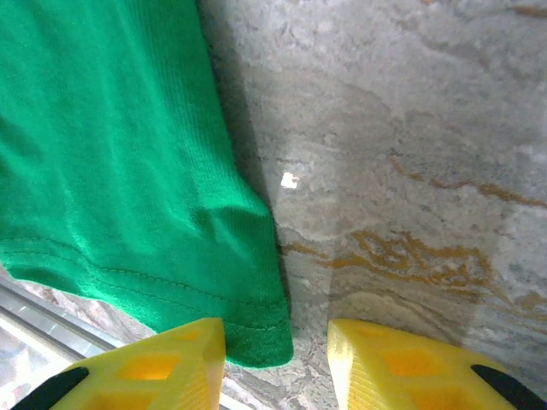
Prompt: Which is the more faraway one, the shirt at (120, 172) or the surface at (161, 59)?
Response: Farther: the shirt at (120, 172)

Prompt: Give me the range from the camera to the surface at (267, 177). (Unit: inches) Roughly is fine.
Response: The depth is 3 inches.

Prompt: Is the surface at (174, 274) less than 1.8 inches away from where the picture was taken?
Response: no

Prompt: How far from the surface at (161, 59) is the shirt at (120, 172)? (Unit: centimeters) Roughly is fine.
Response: Roughly 4 centimeters in a straight line.

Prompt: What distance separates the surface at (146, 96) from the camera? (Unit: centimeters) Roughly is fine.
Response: 8 centimeters from the camera.

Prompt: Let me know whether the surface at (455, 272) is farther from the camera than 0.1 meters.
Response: no

